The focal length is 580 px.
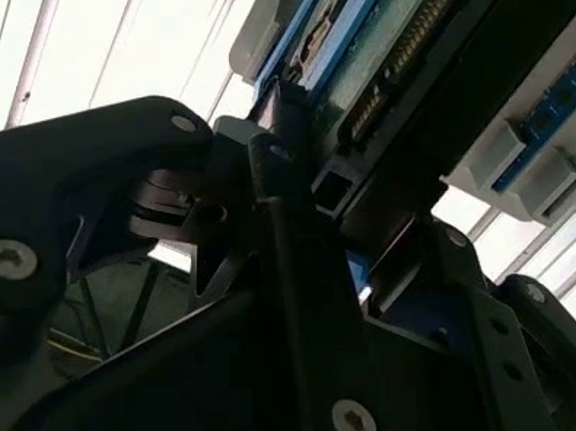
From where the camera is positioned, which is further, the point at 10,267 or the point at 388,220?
the point at 388,220

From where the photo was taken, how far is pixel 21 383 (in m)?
0.067

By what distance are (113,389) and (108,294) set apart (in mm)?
1560

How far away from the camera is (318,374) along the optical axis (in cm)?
7.0

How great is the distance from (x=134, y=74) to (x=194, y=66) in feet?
0.112

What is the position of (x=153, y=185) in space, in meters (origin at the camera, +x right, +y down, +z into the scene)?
(-0.025, -0.006, 0.106)

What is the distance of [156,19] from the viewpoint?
29.8 centimetres

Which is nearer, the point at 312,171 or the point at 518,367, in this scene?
the point at 518,367

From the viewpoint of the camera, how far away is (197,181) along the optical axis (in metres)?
0.109

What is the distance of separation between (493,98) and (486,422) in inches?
2.19

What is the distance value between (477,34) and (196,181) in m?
0.057

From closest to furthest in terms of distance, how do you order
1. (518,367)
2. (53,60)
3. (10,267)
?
(10,267), (518,367), (53,60)

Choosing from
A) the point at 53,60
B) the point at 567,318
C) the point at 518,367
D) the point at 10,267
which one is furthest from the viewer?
the point at 53,60

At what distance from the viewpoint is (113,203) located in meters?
0.101

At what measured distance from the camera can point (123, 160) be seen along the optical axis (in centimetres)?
9.4

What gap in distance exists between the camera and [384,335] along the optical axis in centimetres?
9.3

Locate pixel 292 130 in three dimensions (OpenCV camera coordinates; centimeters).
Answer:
(0.1, -2.0, 13.7)

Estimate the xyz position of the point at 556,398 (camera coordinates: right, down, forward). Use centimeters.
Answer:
(4.8, 3.3, 10.5)

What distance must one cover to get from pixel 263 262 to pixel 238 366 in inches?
0.76

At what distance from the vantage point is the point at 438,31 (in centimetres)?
10.1

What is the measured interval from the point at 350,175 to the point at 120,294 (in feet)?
4.968

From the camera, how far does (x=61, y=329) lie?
1.606 meters
